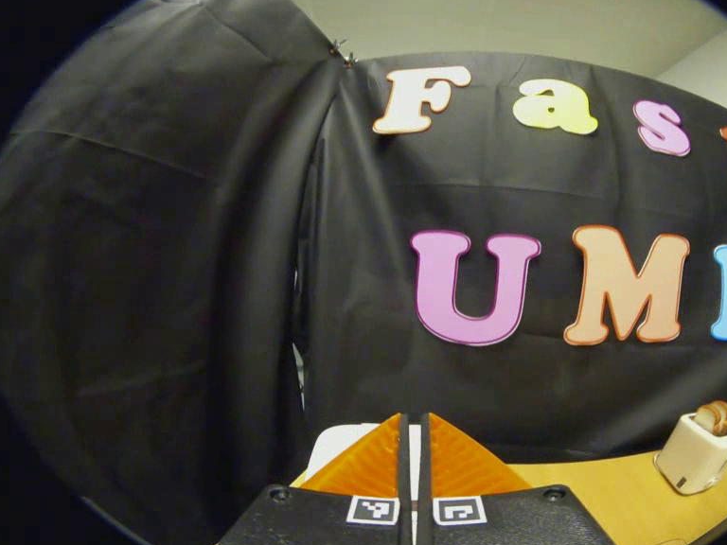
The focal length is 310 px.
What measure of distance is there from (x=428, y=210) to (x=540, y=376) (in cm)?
54.7

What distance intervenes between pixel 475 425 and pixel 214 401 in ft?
2.048

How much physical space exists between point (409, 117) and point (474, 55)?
39.7cm

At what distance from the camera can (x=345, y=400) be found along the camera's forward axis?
74.1 centimetres

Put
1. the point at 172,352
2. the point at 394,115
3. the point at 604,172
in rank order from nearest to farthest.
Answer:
the point at 172,352 < the point at 604,172 < the point at 394,115

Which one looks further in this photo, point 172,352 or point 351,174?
point 351,174

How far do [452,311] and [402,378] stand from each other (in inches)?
9.34

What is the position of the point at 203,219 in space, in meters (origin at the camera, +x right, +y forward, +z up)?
(-0.308, 0.514, 0.112)

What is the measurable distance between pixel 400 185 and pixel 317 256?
30.5 centimetres

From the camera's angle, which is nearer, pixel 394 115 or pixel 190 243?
pixel 190 243

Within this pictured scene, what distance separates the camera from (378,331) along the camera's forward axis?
748 millimetres

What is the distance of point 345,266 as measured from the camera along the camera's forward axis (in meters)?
0.792

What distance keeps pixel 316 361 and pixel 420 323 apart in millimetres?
293

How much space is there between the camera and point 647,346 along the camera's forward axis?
1.541ft

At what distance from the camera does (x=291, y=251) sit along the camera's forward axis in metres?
0.743

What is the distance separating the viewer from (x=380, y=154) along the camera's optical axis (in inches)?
32.08

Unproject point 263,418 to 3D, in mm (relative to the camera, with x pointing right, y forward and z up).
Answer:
(-260, 631, -392)

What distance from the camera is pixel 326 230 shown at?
790mm

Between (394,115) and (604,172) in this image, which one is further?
(394,115)

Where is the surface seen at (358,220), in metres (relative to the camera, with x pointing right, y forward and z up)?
(-0.017, 0.814, 0.159)

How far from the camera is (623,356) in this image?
1.637ft

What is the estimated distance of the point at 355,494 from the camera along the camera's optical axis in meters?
0.070

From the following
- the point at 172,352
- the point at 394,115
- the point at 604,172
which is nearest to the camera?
the point at 172,352
